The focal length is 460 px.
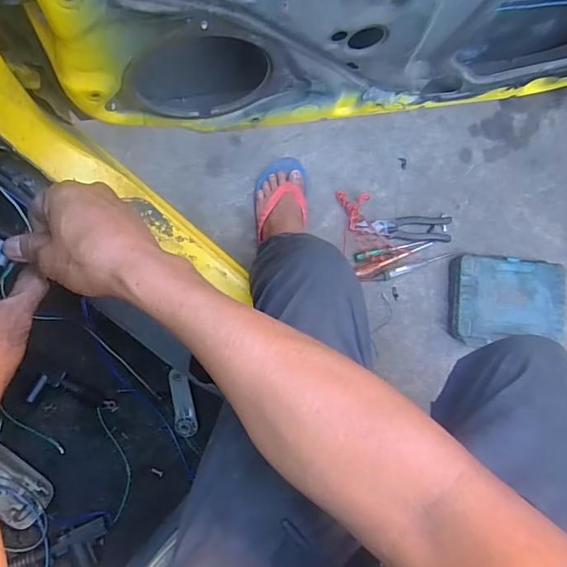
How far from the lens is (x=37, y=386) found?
62.5 centimetres

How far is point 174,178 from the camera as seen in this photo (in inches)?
35.86

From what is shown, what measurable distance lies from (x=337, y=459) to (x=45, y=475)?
53.9cm

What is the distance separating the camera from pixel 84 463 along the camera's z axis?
0.638 meters

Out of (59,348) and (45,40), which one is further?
(59,348)

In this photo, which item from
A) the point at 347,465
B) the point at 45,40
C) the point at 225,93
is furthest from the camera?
the point at 225,93

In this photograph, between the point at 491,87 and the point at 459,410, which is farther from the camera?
the point at 491,87

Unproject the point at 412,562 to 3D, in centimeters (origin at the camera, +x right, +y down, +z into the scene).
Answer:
(6.8, 14.7, 23.9)

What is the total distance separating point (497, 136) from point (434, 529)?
1.010 meters

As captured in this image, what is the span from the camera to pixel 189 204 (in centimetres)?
91.5

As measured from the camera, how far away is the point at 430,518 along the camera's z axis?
0.238m

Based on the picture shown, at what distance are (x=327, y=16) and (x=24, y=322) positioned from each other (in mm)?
398

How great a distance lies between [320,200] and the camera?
97.4 cm

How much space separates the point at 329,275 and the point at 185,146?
2.017 feet

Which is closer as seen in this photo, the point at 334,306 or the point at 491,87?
the point at 334,306

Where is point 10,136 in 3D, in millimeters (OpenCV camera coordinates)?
(-313, -167, 530)

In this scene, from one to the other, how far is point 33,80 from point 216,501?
1.642ft

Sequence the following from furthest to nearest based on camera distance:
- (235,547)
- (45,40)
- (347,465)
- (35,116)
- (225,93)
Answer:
1. (225,93)
2. (35,116)
3. (45,40)
4. (235,547)
5. (347,465)

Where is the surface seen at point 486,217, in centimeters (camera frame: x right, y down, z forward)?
(44.4, -14.3, 102.8)

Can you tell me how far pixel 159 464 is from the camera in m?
0.659

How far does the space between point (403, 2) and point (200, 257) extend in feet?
1.207

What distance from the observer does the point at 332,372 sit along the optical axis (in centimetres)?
27.8

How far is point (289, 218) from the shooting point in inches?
34.94
